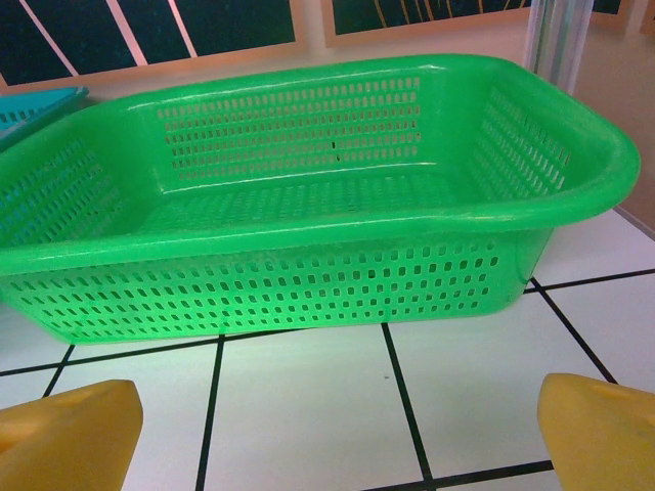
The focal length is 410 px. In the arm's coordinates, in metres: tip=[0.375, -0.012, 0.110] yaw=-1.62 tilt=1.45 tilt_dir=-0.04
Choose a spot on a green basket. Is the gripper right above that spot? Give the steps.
Green basket: at (307, 276)
Going straight down, the gripper lands: below the picture
Error right in the picture ≈ -0.017 m
Error up in the picture ≈ 0.098 m
Picture right, in the arm's axes = (cos(yaw), sin(yaw)) = (cos(-1.62), sin(-1.62)) = (-0.049, -0.999)
Picture up, in the arm's axes = (-sin(yaw), cos(yaw)) = (0.999, -0.049)
Move = error right × picture right + error up × picture up = -0.017 × (-0.049, -0.999) + 0.098 × (0.999, -0.049) = (0.099, 0.012) m
Target = tip + move = (0.375, -0.012) + (0.099, 0.012) = (0.474, 0.000) m
Distance to move = √(0.099² + 0.012²) = 0.100 m
Lined up (within 0.02 m)? 0.100 ≥ 0.02, so no
